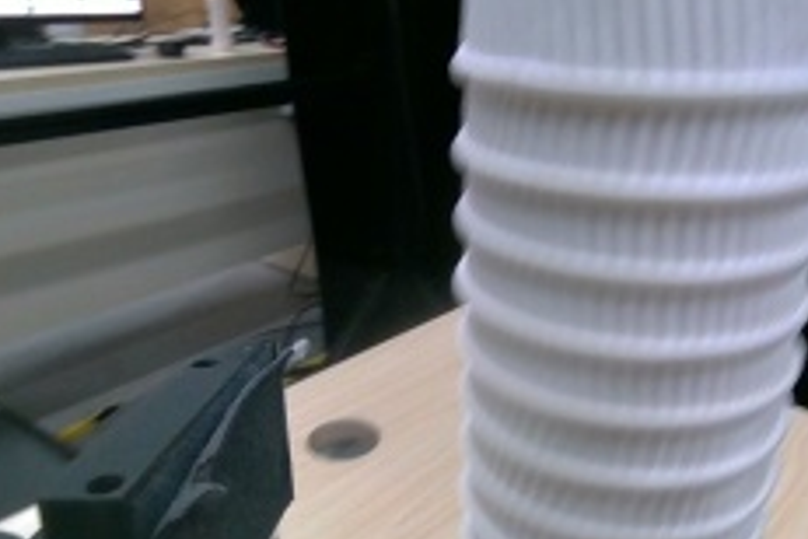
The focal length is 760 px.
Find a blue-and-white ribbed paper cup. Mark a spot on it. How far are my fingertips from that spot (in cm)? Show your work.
Where the fingertips would meet: at (562, 379), depth ≈ 11.4 cm
Blue-and-white ribbed paper cup: at (652, 64), depth ≈ 11.9 cm
Forward = object depth - fingertip depth = 11.9 - 11.4 = 0.5 cm
Right of the fingertips ≈ 1.5 cm
Down from the fingertips ≈ -4.9 cm
Distance = √(forward² + right² + down²) = √(0.5² + 1.5² + (-4.9)²) = 5.1 cm
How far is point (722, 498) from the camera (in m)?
0.160
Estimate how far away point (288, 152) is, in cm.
194.0
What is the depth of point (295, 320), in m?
2.201
